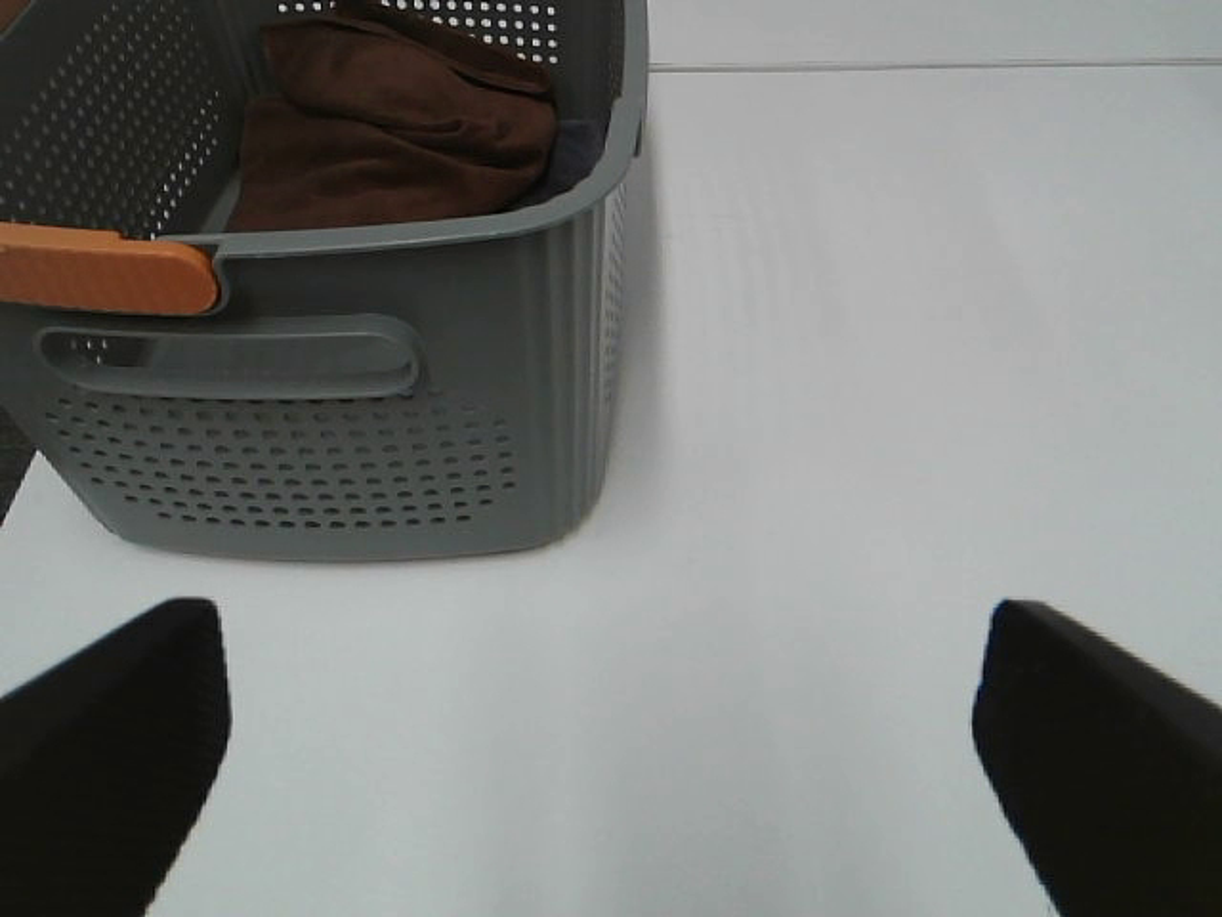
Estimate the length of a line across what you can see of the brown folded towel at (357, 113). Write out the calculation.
Physical size ≈ 17.1 cm
Opposite edges: (244, 118), (555, 105)
Size in the image = √((555 - 244)² + (118 - 105)²) = 311 px
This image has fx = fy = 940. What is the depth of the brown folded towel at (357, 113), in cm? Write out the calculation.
Depth = focal length · physical size / size in the image = 940 · 17.1 / 311 = 51.7 cm
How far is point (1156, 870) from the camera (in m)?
0.088
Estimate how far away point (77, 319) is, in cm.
27.0
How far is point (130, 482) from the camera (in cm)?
34.4
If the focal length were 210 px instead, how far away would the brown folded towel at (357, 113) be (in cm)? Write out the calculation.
Depth = focal length · physical size / size in the image = 210 · 17.1 / 311 = 11.5 cm
